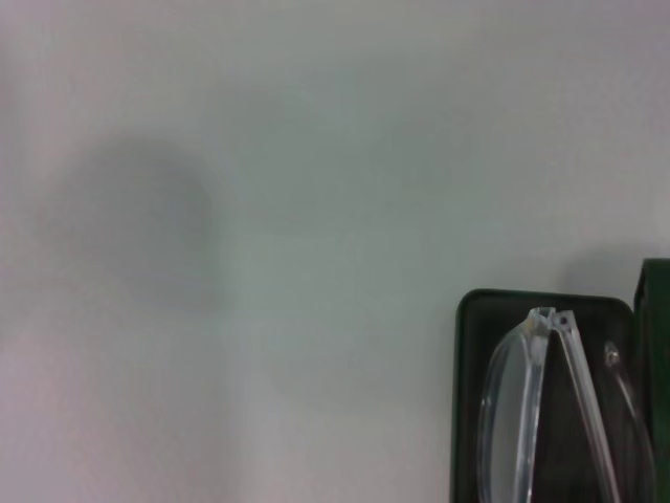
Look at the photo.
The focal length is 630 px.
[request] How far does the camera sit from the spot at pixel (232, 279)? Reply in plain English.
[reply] From the lens, the spot at pixel (232, 279) is about 27.7 centimetres away.
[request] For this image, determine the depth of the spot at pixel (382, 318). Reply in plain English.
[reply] In this image, the depth of the spot at pixel (382, 318) is roughly 26.9 centimetres.
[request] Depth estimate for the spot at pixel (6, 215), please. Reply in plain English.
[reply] From where the picture was taken, the spot at pixel (6, 215) is about 29.0 centimetres away.
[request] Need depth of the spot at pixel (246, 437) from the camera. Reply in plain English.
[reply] The scene depth at the spot at pixel (246, 437) is 25.9 centimetres.
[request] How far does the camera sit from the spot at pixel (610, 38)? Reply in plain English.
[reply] The spot at pixel (610, 38) lies at roughly 28.7 centimetres from the camera.
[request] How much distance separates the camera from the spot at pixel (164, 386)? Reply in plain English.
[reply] The scene depth at the spot at pixel (164, 386) is 26.6 centimetres.
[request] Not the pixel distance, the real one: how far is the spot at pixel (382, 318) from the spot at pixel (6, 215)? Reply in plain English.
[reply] Between the spot at pixel (382, 318) and the spot at pixel (6, 215), the distance is 17.6 centimetres.
